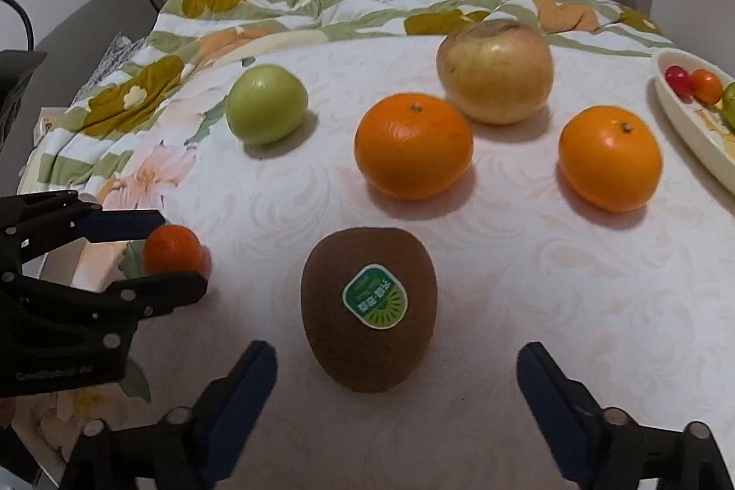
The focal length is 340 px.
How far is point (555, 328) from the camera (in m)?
0.133
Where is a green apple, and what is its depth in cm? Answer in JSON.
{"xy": [267, 101], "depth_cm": 17.3}
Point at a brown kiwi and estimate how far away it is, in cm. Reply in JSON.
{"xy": [365, 358], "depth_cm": 10.6}
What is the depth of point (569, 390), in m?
0.076
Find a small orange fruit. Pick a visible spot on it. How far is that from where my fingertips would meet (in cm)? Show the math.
Where the fingertips would meet: at (397, 350), depth: about 12.9 cm
Small orange fruit: at (413, 144), depth: about 13.9 cm
Ahead = object depth - fingertip depth = 13.9 - 12.9 = 1.0 cm
Right of the fingertips: about 0.7 cm
Down from the fingertips: about -8.5 cm
Distance = sqrt(ahead^2 + right^2 + down^2) = sqrt(1.0^2 + 0.7^2 + (-8.5)^2) = 8.6 cm
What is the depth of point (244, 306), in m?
0.155
